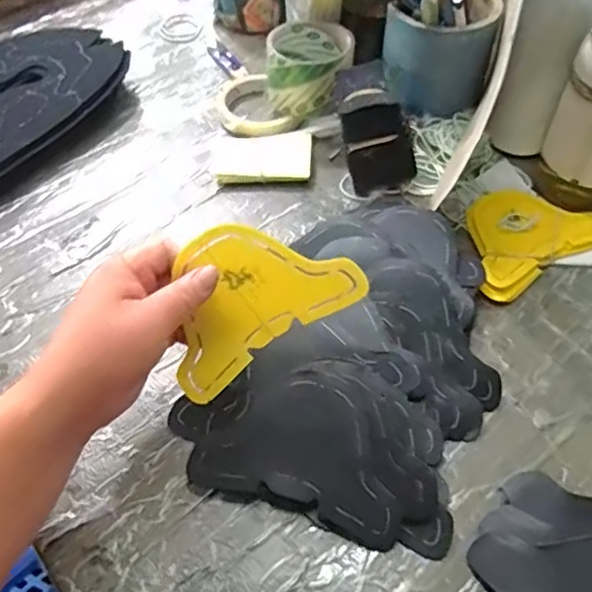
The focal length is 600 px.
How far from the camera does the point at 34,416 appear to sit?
307 millimetres

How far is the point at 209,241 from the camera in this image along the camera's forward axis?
35.9 cm

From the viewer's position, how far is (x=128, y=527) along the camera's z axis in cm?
37.4

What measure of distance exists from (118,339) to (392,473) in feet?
0.610

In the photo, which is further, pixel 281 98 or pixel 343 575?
pixel 281 98

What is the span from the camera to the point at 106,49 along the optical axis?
64.7 cm

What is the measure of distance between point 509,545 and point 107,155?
48.0 cm

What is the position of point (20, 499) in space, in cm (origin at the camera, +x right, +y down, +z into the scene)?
(-14.3, 10.6, 31.1)

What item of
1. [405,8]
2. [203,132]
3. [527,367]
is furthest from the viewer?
[203,132]

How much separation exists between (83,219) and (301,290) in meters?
0.271

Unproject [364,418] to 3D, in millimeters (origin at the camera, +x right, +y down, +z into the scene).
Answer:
(44, 79, 387)

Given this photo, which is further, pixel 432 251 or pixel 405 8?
pixel 405 8

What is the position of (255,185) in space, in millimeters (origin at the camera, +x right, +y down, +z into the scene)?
(-38, -104, 562)

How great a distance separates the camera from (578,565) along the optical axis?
0.351 meters

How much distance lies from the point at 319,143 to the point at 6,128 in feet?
1.012

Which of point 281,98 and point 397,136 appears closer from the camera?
point 397,136

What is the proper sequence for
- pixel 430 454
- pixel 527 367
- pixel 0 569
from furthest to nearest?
pixel 527 367 → pixel 430 454 → pixel 0 569

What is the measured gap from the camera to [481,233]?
1.682ft

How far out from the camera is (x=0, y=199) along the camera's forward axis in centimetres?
55.0

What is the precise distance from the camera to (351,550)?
1.209 feet

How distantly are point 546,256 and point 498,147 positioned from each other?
0.469 ft

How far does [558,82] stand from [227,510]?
431mm

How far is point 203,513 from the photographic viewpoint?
0.381 m
